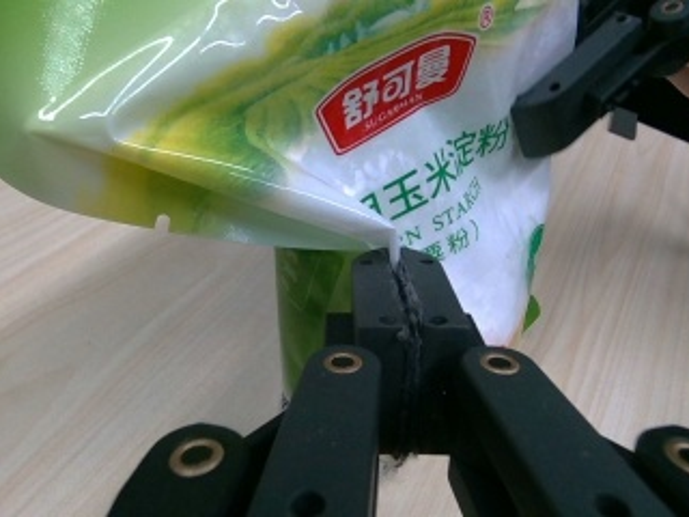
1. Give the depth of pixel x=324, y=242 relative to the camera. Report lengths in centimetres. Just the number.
10.4
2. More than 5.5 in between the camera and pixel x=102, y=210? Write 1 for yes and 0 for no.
0
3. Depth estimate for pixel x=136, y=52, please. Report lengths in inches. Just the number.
3.0
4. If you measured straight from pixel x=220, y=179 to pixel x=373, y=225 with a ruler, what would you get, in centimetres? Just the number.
3.6
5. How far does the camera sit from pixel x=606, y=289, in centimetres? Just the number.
25.2
